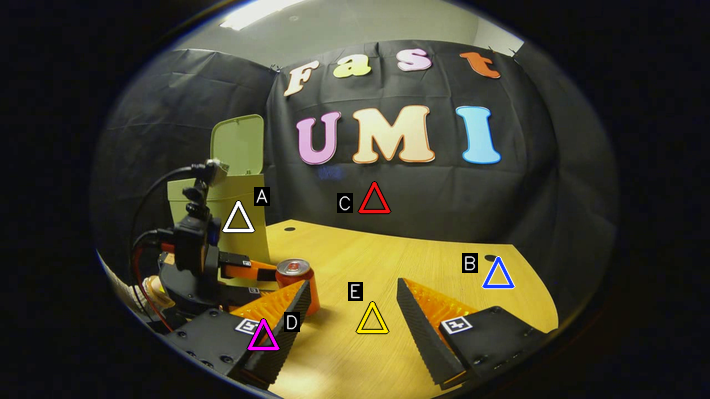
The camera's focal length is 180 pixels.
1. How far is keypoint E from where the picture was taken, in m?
0.284
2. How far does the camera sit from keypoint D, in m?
0.062
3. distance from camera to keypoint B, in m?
0.365
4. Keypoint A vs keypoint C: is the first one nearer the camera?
Yep
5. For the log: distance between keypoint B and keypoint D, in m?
0.561
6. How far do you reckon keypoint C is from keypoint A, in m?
0.561
